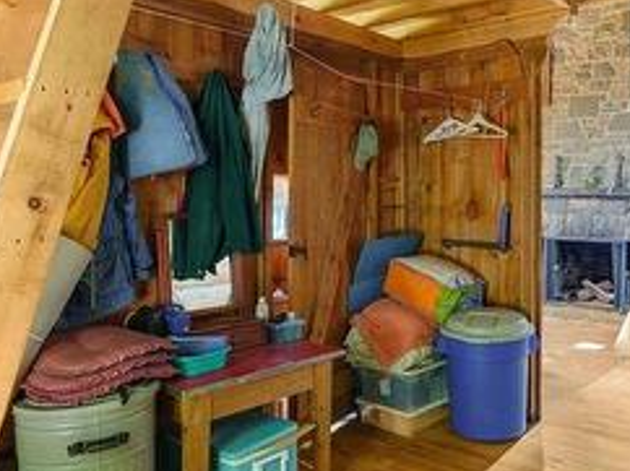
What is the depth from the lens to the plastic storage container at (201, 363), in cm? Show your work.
Opposite edges: (174, 367), (229, 359)
True size parallel to the image plane ≈ 20.8 cm
Size in the image = √((229 − 174)² + (367 − 359)²) = 56 px
Focal length ≈ 590 px
Distance from the camera = focal length × true size ÷ size in the image = 590 × 20.8 ÷ 56 = 219.1 cm
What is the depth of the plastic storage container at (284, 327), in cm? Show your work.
Opposite edges: (267, 329), (305, 329)
True size parallel to the image plane ≈ 18.2 cm
Size in the image = 305 − 267 = 38 px
Distance from the camera = focal length × true size ÷ size in the image = 590 × 18.2 ÷ 38 = 282.6 cm
